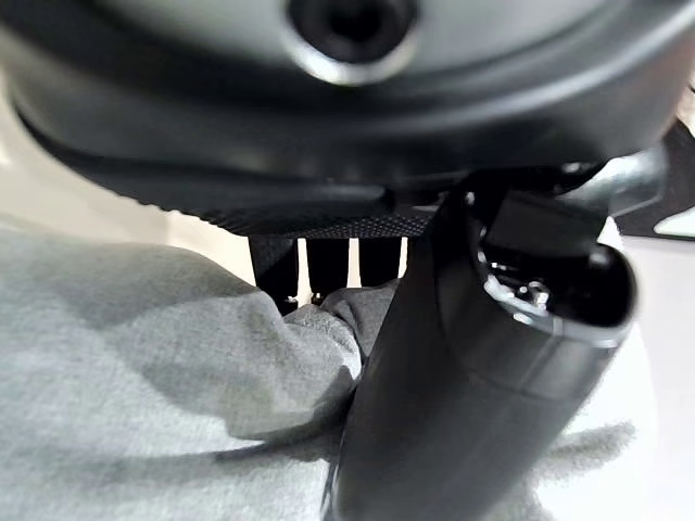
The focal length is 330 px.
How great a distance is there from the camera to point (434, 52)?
0.04 m

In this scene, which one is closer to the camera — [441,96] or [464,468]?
[441,96]

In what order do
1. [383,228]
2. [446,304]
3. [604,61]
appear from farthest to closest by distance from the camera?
[383,228], [446,304], [604,61]

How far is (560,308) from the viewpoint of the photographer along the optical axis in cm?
6.4

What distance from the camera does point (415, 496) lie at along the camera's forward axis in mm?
83

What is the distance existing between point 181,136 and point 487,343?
6.3cm

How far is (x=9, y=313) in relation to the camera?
0.268 feet

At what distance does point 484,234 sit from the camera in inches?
2.54

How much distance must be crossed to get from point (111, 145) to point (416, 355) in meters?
0.07

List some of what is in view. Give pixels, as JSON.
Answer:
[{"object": "grey cloth", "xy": [142, 369]}]

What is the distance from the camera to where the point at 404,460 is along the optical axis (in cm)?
8.0

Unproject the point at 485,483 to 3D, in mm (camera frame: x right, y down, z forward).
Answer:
(29, 50, 78)

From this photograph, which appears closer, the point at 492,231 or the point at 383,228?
the point at 492,231

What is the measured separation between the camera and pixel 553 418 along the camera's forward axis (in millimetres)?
66

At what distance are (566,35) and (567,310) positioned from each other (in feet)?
0.15

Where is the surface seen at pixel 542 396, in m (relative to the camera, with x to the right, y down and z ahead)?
(0.034, 0.024, 0.063)

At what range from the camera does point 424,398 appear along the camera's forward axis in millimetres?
72
